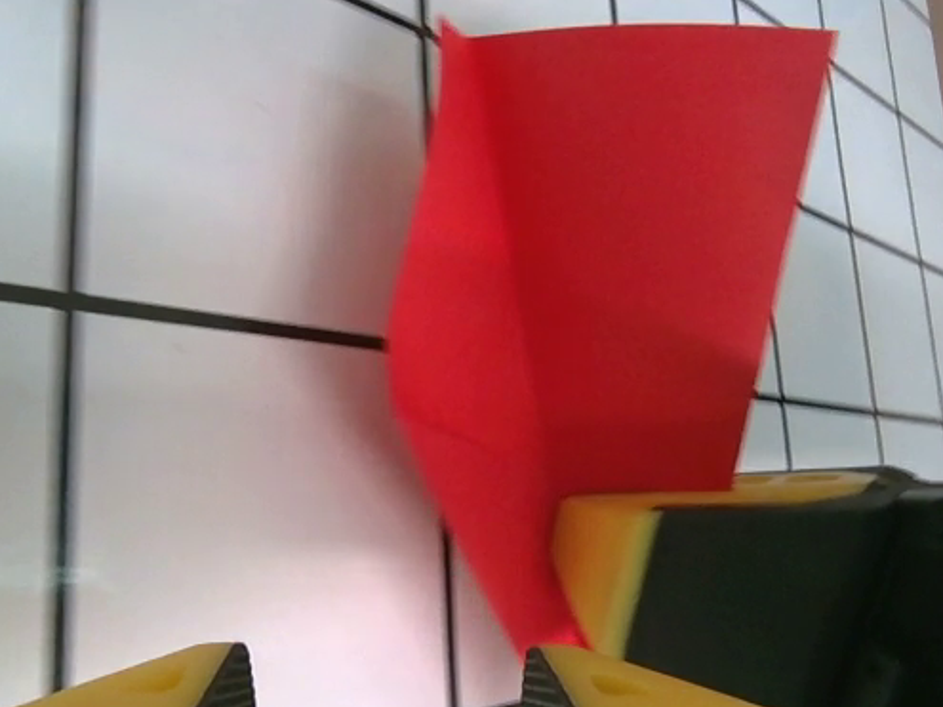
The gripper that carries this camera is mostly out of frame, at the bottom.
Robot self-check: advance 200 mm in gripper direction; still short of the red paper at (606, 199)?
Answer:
No
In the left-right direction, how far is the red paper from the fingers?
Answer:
Right: 48 mm
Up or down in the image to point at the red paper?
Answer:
Up
